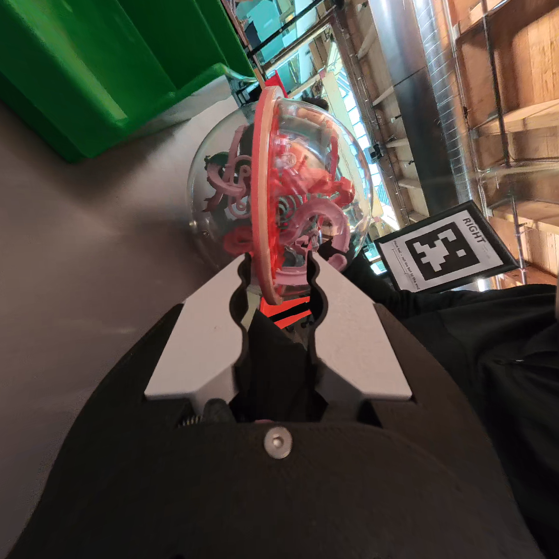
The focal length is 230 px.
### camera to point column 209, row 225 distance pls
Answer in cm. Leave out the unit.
16.2

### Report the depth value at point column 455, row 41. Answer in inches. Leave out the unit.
119.2

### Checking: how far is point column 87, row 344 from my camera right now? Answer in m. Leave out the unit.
0.106

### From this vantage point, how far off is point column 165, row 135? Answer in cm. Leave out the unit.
24.6

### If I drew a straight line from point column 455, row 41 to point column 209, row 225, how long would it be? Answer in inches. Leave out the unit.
188.1

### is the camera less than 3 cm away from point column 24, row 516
No.

